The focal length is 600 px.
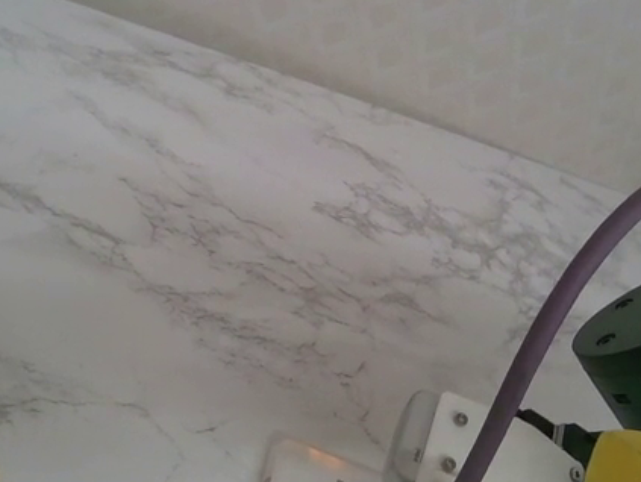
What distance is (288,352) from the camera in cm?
38.2

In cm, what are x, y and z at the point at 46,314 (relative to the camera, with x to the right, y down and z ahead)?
(-15.0, 4.0, 31.3)

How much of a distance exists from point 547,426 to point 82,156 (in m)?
0.324

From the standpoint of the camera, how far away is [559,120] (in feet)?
2.291

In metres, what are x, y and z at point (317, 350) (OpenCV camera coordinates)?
(-0.002, 0.074, 0.395)

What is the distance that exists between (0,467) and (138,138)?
0.813 ft

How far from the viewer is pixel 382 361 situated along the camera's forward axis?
16.45 inches

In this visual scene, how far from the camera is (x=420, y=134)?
2.108ft

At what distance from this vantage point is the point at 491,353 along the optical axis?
0.485 metres

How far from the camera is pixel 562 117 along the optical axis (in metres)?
0.695

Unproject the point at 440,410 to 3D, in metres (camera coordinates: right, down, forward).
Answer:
(0.047, 0.067, 0.235)

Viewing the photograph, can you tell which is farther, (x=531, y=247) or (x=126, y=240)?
(x=531, y=247)

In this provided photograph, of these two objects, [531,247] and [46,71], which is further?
[531,247]

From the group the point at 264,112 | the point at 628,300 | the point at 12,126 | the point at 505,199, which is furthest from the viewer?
the point at 505,199

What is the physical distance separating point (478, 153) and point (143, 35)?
0.381m

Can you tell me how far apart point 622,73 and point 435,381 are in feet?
1.405

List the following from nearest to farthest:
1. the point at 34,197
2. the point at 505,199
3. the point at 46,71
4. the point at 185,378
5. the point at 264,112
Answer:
the point at 185,378
the point at 34,197
the point at 46,71
the point at 264,112
the point at 505,199

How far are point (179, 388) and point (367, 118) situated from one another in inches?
14.49

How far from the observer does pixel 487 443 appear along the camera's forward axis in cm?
19.2

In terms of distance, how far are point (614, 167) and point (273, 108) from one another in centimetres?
48.5

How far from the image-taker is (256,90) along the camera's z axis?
1.773 ft

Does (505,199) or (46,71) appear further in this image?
(505,199)

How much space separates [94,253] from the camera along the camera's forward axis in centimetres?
35.3
